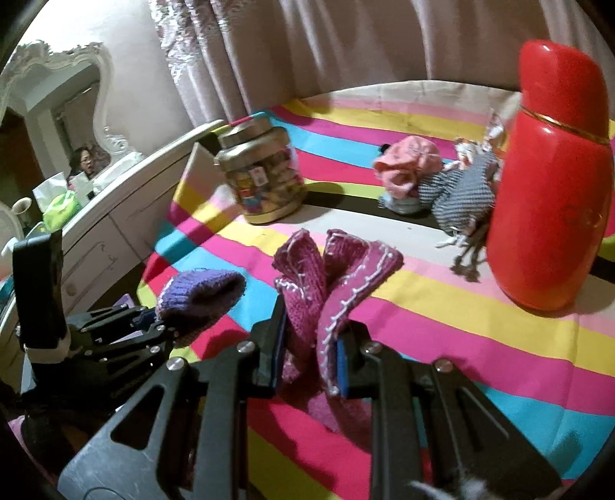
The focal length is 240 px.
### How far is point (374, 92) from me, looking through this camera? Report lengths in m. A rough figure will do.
approximately 0.43 m

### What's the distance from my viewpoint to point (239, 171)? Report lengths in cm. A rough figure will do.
approximately 35 cm

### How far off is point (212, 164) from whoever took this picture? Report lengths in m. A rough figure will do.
approximately 0.47 m

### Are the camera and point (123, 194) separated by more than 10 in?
yes

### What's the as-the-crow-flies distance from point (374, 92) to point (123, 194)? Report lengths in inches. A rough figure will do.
approximately 24 in

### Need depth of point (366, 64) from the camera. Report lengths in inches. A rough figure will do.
approximately 16 in

